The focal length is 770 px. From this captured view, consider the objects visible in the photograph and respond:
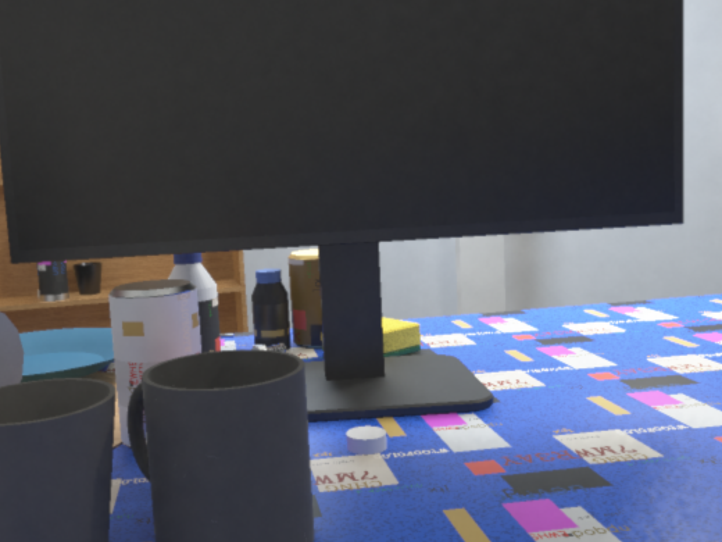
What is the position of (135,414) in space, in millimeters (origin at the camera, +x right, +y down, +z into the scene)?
(-136, 87, 454)

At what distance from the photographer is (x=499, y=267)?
2823 millimetres

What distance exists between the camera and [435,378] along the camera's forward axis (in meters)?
0.709

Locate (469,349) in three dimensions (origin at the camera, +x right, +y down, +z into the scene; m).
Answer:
(0.119, 0.086, 0.860)

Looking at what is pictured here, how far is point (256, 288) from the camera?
887 millimetres

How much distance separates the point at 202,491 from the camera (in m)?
0.379

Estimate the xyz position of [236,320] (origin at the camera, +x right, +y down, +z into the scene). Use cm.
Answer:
(-33.6, 13.4, 206.1)

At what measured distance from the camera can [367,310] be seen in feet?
2.334

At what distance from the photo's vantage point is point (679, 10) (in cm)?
69.9

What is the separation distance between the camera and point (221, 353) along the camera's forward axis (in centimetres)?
45.5

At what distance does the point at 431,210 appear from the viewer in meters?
0.696

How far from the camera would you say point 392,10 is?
0.671 meters
